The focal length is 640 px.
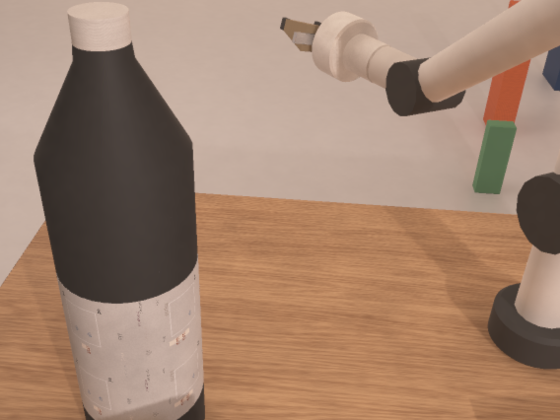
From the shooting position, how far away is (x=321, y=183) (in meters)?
2.30

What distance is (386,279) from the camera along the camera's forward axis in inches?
25.23

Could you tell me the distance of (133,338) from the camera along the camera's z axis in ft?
1.27

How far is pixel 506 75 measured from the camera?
8.280 ft

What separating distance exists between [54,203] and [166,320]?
0.328ft

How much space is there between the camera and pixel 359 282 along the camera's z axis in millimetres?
636

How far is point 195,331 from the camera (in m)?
0.43

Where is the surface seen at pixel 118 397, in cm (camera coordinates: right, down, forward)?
(-10.4, 12.1, 41.6)

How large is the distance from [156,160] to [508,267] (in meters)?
0.45

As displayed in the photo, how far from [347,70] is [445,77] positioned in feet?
0.65

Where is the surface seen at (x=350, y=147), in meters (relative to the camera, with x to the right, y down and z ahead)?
(0.279, -0.248, 2.540)

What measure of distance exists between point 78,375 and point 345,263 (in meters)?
0.31

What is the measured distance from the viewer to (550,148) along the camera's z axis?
259.1cm

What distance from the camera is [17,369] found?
20.81 inches

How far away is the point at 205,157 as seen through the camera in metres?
2.43

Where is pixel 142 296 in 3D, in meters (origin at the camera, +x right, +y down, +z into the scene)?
(-0.080, 0.050, 0.372)

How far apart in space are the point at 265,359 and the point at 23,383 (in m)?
0.20

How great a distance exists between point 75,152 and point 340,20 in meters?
0.54
